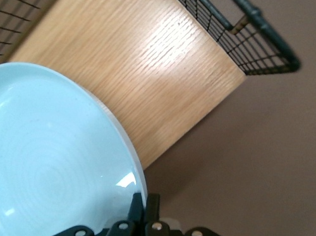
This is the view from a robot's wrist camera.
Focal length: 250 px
Q1. If I'm looking through this camera, how far away is the plate at column 36, row 157? No need to be exact.
A1. 19 cm

Q2. Range to the spot at pixel column 207, row 36? No need to be exact.
A2. 19 cm

Q3. Give me the range from the camera to the spot at pixel column 312, row 82. No need to be exact.
A3. 33 cm

